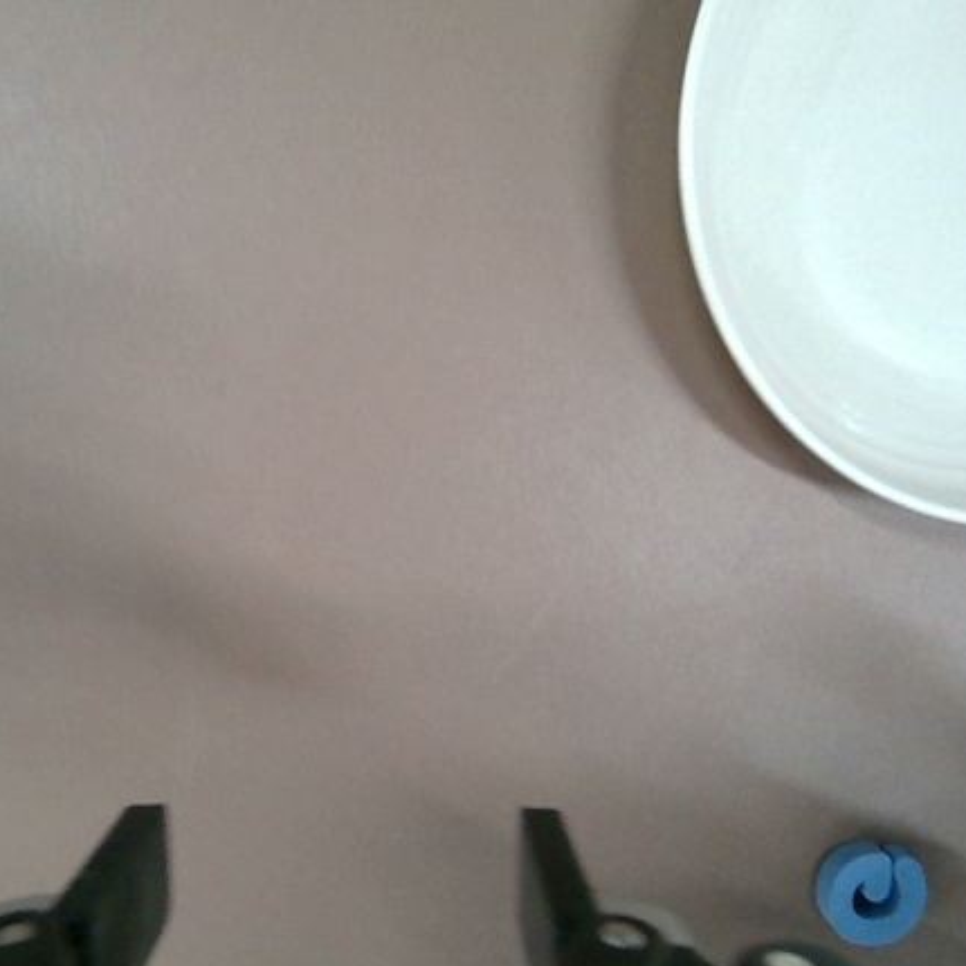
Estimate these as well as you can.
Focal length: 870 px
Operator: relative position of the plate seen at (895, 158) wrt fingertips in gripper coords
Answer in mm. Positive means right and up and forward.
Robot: 147, 162, 87
